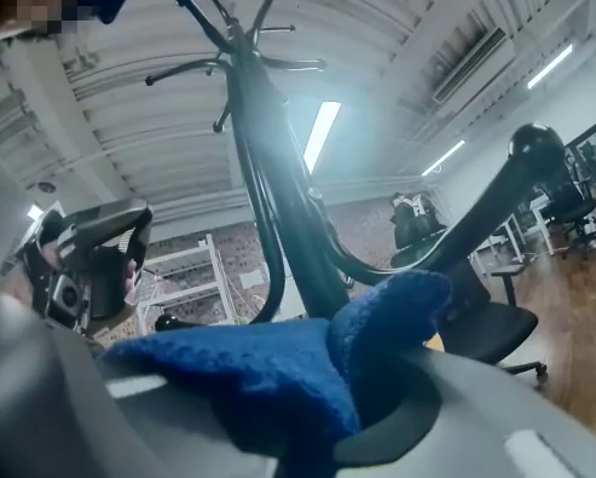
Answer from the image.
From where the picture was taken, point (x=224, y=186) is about 9.7 feet away.
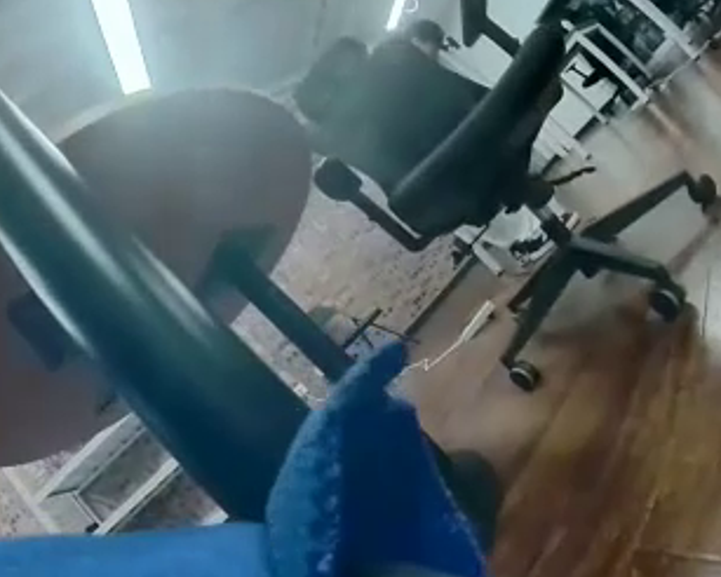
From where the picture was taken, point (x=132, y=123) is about 1.2 feet away.
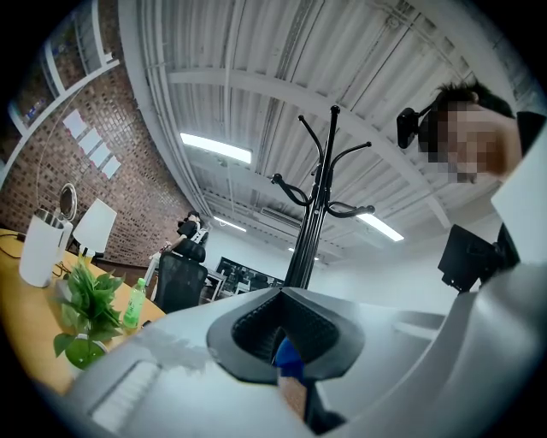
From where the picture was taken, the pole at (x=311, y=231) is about 0.9 feet away.
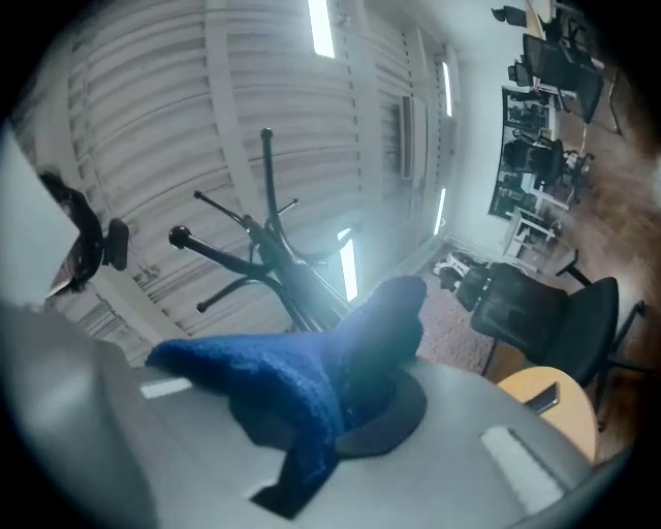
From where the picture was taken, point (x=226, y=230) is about 4.9 feet away.
